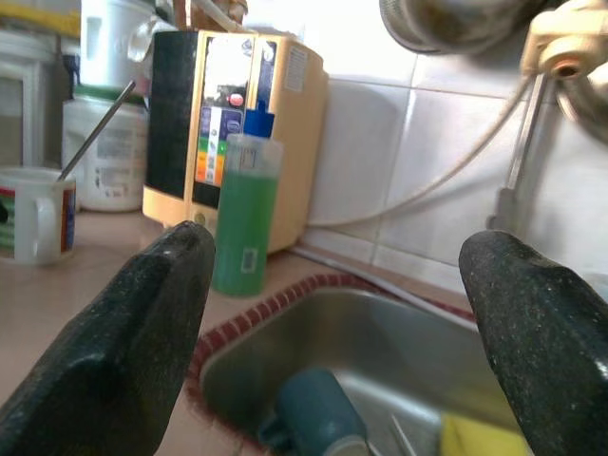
straight-line distance the green bottle at (x=245, y=214) to the beige appliance at (x=296, y=119) - 0.171 metres
camera proximity the spot at pixel (x=384, y=316) vs the blue cup at (x=318, y=414) - the blue cup at (x=318, y=414)
the beige appliance at (x=296, y=119) to the green bottle at (x=245, y=214) depth separation - 0.104 metres
camera depth of the spot at pixel (x=244, y=275) - 0.410 metres
distance from the blue cup at (x=318, y=414) to the spot at pixel (x=345, y=378) - 0.132 metres
depth of the spot at pixel (x=345, y=378) - 0.524 metres
the spot at pixel (x=429, y=65) ↔ the spot at pixel (x=560, y=85) distance - 0.166 metres
range to the spot at pixel (x=429, y=65) - 0.538 metres
